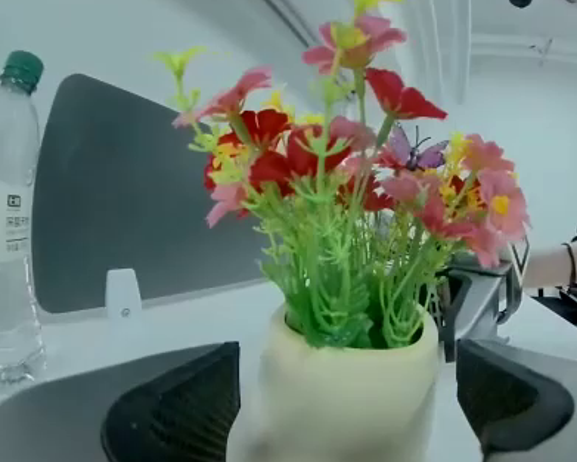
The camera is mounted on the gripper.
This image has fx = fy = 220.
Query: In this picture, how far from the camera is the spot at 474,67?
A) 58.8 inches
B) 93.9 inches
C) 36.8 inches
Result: A
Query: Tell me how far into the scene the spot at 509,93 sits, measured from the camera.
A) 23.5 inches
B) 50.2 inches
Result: B
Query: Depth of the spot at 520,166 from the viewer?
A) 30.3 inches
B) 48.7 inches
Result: B
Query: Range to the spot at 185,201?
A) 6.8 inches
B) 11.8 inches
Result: B
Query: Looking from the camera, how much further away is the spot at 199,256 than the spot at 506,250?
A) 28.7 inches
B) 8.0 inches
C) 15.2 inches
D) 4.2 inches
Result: B
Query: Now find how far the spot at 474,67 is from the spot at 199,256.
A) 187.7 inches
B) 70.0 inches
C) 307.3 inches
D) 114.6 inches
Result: D
